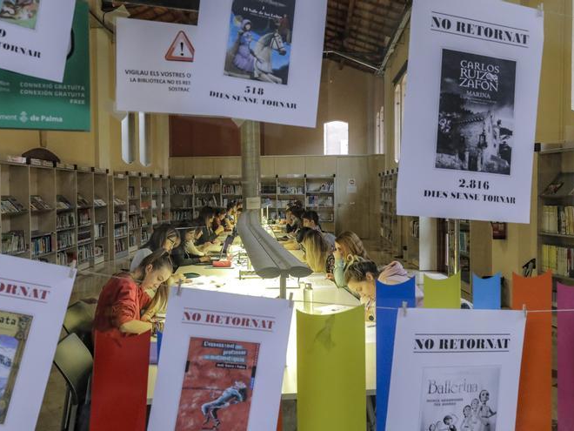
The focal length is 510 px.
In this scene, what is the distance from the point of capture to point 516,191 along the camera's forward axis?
3.91 ft

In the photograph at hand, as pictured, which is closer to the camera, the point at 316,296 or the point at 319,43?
the point at 319,43

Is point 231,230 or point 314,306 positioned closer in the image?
point 314,306

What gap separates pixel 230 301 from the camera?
1.05 metres

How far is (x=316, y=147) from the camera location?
1271 centimetres

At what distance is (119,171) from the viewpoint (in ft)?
37.7

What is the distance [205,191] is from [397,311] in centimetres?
1399

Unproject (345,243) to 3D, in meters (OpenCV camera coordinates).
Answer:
(0.48, 0.23, 4.26)

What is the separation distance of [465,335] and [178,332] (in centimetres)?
62

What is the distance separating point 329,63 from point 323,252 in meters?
3.46

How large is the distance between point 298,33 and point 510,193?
599 mm

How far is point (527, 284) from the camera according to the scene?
3.90 ft

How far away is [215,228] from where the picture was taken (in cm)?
810

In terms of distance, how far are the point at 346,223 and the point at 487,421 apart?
1080 centimetres

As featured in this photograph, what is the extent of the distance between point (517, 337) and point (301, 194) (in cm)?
1280

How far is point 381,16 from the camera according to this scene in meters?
4.36

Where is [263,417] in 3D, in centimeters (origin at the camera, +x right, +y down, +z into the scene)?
(-5, 42, 107)

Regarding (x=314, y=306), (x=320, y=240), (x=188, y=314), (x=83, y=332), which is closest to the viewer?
(x=188, y=314)

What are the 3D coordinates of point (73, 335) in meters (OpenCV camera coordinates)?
(-0.70, 0.39, 1.62)

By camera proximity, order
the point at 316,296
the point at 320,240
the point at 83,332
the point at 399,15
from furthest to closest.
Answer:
the point at 320,240, the point at 316,296, the point at 399,15, the point at 83,332

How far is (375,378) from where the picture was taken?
3.91 feet

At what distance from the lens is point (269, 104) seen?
43.0 inches

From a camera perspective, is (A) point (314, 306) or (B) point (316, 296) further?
(B) point (316, 296)
